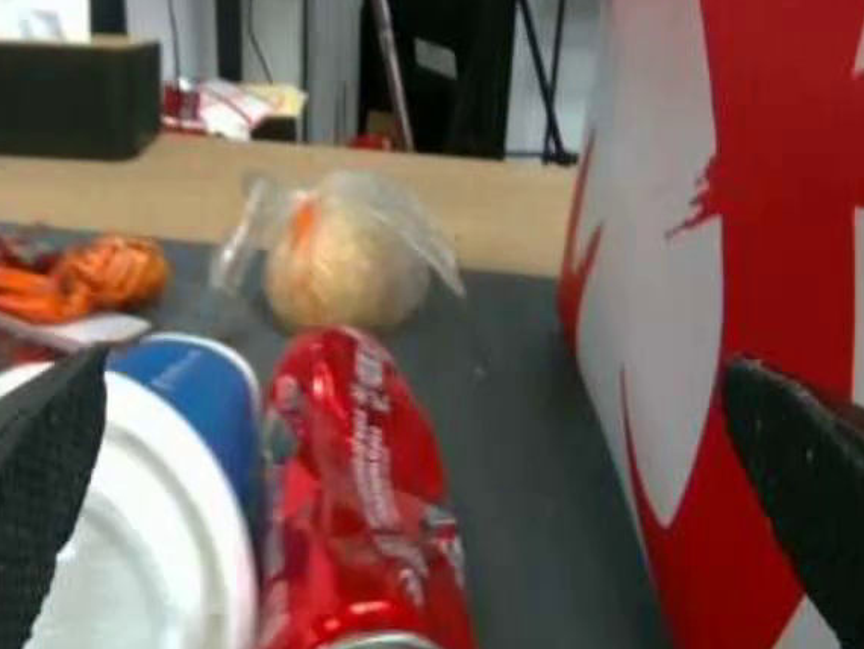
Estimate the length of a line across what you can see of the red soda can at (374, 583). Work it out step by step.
Actual size ≈ 5.5 cm
Edge pixels: (262, 583), (463, 583)
Size in pixels = 463 - 262 = 201 px
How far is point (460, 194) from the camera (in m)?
0.625
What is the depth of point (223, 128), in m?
1.166
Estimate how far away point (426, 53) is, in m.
2.596
